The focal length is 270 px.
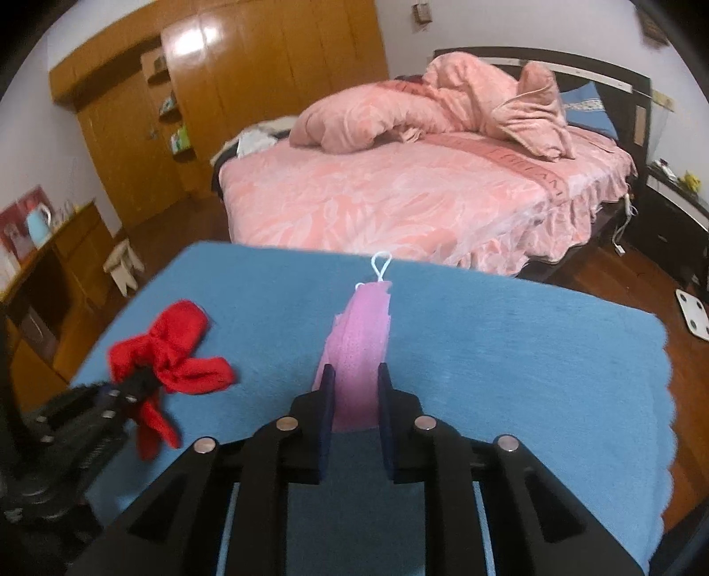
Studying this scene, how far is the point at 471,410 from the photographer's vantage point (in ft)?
0.438

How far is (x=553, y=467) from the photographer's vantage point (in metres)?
0.097

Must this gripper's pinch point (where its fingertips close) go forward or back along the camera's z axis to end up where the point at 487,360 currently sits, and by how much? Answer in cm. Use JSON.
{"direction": "forward", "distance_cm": 2.4}

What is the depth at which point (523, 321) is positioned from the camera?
0.546 feet

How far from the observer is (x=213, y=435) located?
145 millimetres

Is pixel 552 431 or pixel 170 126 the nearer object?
pixel 552 431

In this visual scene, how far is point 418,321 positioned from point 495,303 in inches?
2.38

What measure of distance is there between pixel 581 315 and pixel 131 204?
3.717 metres

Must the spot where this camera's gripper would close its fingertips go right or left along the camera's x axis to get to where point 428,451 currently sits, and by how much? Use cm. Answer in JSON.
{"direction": "right", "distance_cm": 2.0}

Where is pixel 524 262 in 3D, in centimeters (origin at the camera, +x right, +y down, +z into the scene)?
(38.3, -9.2, 52.4)

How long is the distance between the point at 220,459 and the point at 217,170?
1.490 m

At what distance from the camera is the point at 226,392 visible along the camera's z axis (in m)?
0.168

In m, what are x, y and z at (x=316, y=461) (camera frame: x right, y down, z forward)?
(-0.010, 0.042, 0.064)

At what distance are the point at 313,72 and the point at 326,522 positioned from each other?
3.226 meters

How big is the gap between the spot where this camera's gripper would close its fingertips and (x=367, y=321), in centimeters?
3.0

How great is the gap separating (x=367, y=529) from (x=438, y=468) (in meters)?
0.082

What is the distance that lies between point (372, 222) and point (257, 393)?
30.7cm

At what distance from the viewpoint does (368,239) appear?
36.8 centimetres

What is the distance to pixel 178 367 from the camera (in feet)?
0.526

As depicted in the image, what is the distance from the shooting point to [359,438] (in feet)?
0.442

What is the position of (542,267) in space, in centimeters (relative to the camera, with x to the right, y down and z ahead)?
(45.3, -8.6, 54.1)

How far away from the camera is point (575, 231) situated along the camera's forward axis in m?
0.557

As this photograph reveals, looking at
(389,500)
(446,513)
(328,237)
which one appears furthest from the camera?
(328,237)

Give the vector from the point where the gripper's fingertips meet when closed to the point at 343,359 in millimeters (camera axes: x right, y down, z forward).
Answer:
(-6, -10, -2)

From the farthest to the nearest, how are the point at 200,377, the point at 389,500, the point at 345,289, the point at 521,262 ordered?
the point at 521,262
the point at 345,289
the point at 200,377
the point at 389,500

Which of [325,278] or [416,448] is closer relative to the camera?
[416,448]

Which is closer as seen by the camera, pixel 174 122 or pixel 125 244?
pixel 125 244
